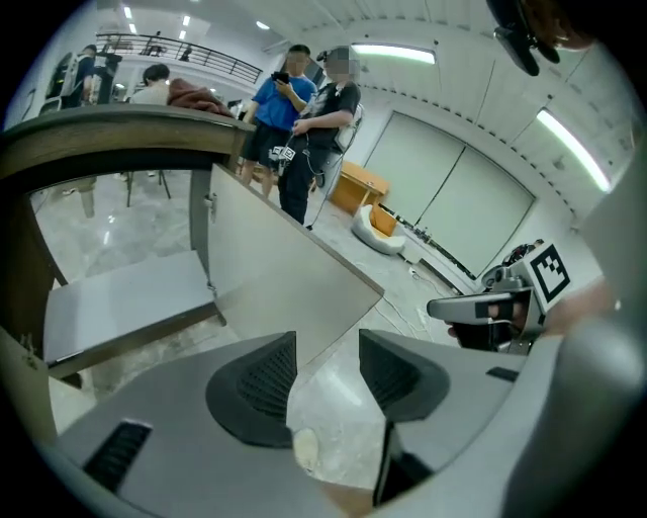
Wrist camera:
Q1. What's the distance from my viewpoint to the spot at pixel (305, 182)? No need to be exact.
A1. Depth: 42 in.

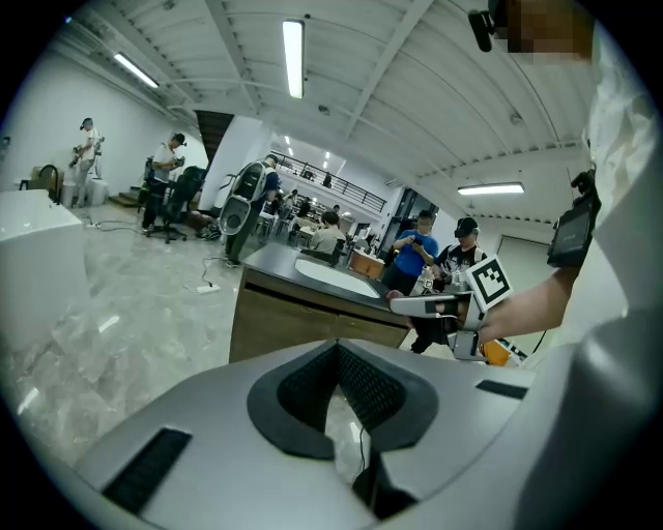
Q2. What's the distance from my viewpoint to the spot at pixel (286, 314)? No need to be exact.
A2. Depth: 22 in.

